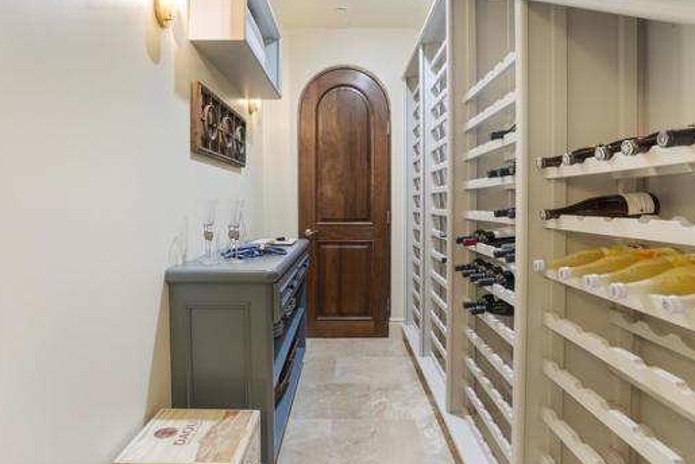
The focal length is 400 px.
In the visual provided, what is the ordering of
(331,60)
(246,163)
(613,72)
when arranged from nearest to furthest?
(613,72) < (246,163) < (331,60)

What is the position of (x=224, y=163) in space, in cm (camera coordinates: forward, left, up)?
(231, 71, 40)

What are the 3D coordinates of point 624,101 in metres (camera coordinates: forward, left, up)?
(1.15, -0.81, 0.38)

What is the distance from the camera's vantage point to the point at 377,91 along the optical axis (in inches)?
139

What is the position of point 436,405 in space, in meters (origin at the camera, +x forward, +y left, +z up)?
(2.27, -0.50, -0.97)

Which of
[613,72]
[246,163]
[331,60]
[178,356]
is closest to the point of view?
[613,72]

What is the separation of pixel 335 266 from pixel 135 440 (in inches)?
95.4

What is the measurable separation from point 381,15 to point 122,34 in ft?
8.72

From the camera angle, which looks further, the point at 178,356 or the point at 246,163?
the point at 246,163

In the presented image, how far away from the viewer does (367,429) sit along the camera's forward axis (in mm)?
2149

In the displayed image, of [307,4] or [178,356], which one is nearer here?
[178,356]

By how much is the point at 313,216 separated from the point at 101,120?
248 centimetres

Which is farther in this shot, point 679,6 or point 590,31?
point 590,31

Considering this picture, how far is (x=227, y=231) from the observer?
223cm

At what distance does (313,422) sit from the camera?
2207 millimetres

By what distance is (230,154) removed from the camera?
91.0 inches

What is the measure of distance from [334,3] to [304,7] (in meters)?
0.25

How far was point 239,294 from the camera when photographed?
153cm

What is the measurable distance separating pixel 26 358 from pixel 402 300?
120 inches

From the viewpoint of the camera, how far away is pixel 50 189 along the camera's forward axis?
93 cm

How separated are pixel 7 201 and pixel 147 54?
2.57 feet

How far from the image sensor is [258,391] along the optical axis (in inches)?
61.1

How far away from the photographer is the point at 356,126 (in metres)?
3.55
